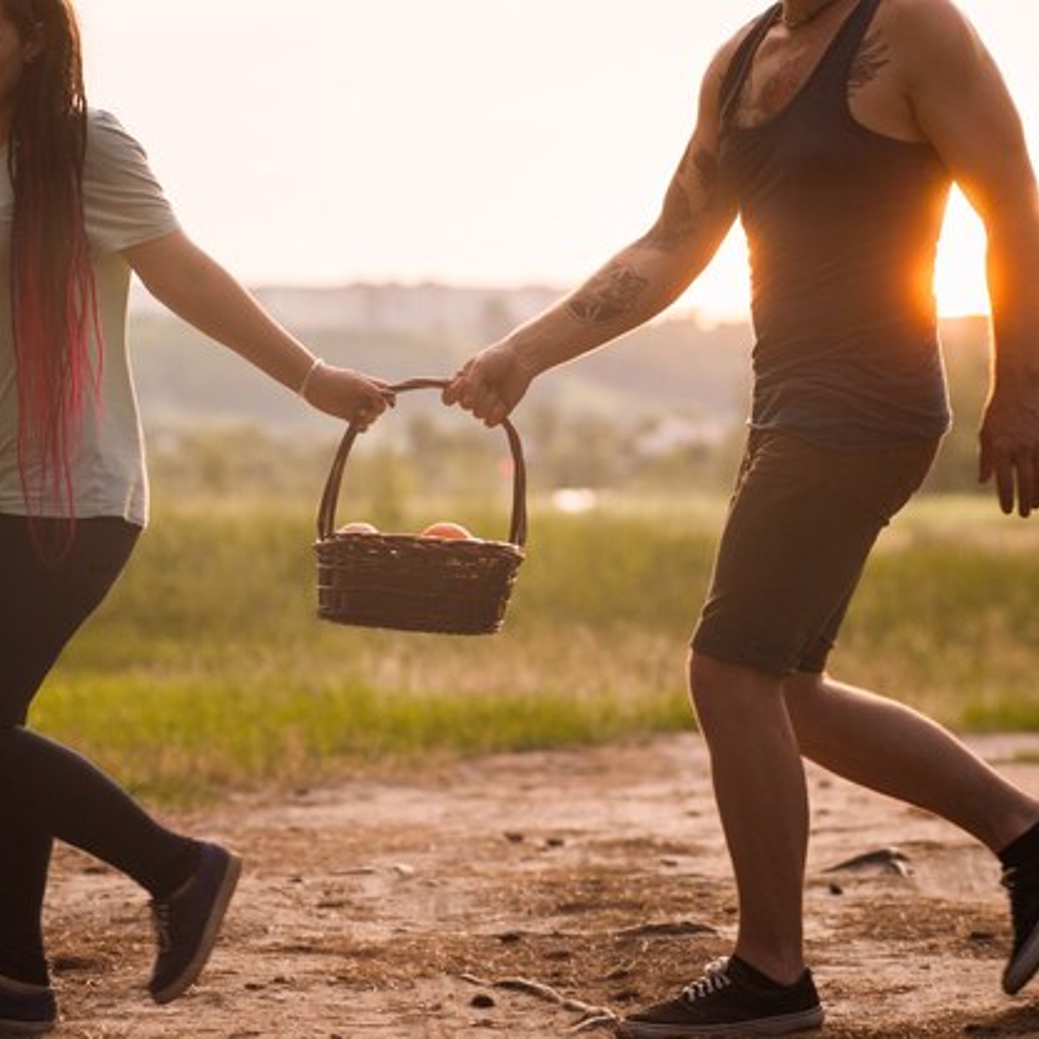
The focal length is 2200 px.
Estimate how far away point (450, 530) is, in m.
5.865
